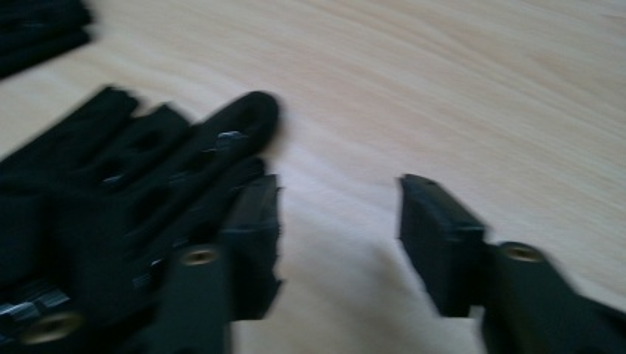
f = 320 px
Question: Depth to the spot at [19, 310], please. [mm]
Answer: 103 millimeters

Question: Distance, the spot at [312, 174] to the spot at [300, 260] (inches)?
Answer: 1.5 inches

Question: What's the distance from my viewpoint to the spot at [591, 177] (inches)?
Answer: 5.2 inches

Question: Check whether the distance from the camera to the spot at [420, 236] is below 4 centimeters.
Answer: nope

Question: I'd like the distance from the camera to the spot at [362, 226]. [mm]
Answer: 125 millimeters

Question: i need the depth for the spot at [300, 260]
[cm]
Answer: 11.9 centimeters

